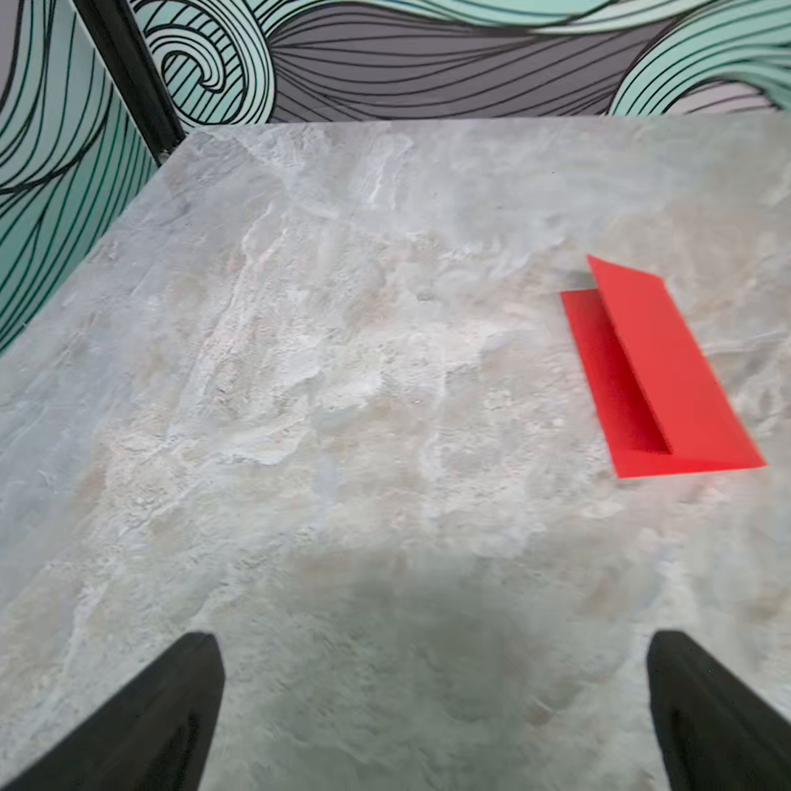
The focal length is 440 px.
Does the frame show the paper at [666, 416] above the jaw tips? Yes.
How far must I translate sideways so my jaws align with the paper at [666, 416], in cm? Roughly 10.8 centimetres to the right for the paper at [666, 416].
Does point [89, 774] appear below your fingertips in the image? Yes.
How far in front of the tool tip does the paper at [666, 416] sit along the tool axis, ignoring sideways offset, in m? 0.117 metres ahead.
